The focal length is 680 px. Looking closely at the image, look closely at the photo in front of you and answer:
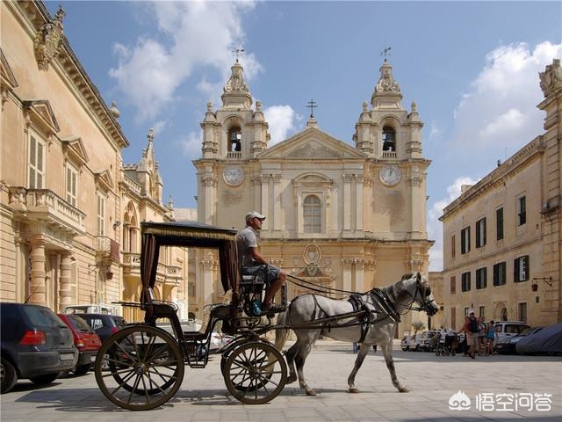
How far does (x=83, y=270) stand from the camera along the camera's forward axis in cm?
2422

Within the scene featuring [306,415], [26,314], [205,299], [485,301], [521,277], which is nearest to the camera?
[306,415]

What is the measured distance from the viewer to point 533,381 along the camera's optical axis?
11.9 metres

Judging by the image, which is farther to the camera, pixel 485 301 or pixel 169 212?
pixel 169 212

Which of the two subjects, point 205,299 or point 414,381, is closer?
point 414,381

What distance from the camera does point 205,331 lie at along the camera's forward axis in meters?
9.29

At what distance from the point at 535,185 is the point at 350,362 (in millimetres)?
13329

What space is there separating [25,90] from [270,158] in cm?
2955

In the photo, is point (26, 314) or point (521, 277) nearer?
point (26, 314)

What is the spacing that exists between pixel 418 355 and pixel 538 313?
17.4 feet

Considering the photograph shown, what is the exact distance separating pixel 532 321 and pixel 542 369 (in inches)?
545

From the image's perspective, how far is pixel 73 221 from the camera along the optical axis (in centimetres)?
1991

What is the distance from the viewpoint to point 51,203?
17.8 metres

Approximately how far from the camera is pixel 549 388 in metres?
10.7

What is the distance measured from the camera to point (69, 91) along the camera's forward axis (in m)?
22.9

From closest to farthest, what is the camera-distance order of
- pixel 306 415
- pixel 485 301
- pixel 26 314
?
pixel 306 415 → pixel 26 314 → pixel 485 301

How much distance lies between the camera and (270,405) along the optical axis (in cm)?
897

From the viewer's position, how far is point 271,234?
46.4 meters

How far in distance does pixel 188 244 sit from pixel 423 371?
751 cm

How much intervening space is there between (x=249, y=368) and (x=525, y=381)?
553 centimetres

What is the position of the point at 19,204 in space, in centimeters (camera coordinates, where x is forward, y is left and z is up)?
(1689, 645, 16)

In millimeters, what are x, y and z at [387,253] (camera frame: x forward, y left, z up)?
(47094, -7341, -2930)

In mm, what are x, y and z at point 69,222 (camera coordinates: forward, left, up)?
(19375, 5978, -336)
